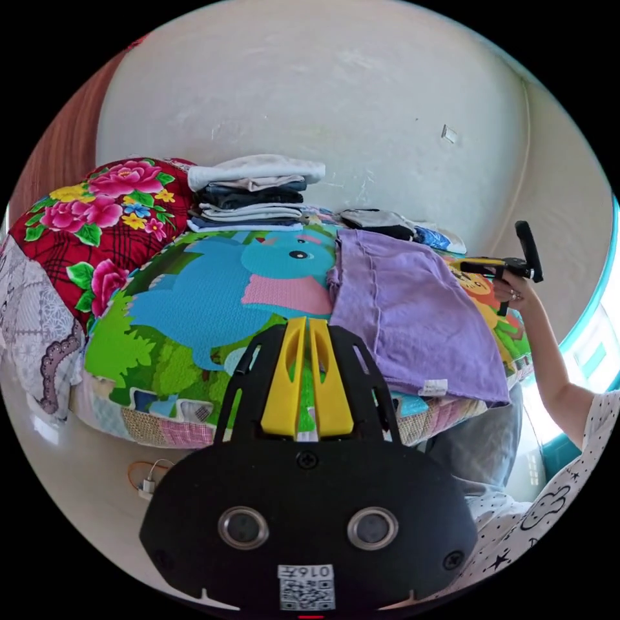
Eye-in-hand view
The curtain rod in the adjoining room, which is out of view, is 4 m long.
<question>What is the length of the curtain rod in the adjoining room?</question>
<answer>The curtain rod in the adjoining room is 4 m long.</answer>
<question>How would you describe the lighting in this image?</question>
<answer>Bright, with daylight from the right</answer>
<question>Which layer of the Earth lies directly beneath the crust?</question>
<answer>The mantle</answer>
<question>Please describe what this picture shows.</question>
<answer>A black gripper with yellow jaws faces a bed with a colorful animal-print cover, on which a purple garment and stacks of folded clothes are lying, while a person at the right holds another handheld device.</answer>
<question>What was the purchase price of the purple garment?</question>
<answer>The price of the purple garment cannot be determined from the photo.</answer>
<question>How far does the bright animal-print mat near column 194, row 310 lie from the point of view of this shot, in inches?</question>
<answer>11.7 inches</answer>
